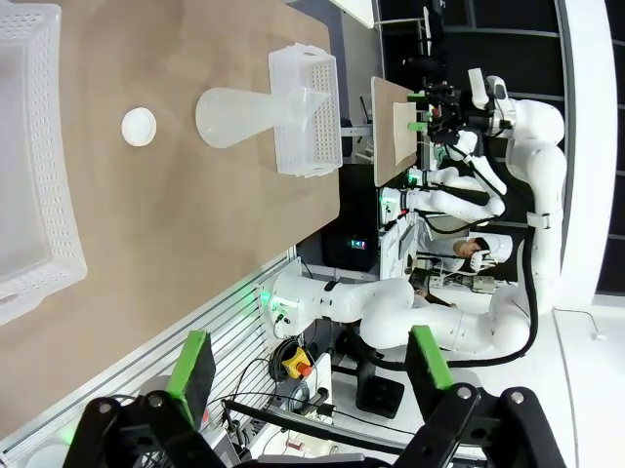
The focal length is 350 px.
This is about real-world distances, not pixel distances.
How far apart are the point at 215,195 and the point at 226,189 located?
2.9 centimetres

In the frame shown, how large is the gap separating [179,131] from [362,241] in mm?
2412

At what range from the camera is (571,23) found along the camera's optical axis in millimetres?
2984

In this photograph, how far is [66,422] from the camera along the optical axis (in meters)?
0.45

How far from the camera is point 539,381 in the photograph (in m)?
2.84

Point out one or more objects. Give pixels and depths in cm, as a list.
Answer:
- flask [245,111]: 50.2 cm

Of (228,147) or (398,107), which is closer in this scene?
(228,147)

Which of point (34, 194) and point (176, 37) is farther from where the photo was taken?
point (176, 37)

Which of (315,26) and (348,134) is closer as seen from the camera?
(315,26)

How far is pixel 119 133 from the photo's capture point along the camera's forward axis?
405 millimetres

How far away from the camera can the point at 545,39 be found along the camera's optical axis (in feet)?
11.23

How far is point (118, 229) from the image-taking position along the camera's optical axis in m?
0.42

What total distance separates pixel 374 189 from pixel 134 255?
231.1 centimetres

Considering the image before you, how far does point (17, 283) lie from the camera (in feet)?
0.90

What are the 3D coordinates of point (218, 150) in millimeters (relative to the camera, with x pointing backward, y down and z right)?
(-588, -157, -162)

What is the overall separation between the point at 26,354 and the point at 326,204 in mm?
836

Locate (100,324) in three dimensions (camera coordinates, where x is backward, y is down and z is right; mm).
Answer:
(-400, 110, -278)

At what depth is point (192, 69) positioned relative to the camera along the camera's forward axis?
1.654 feet
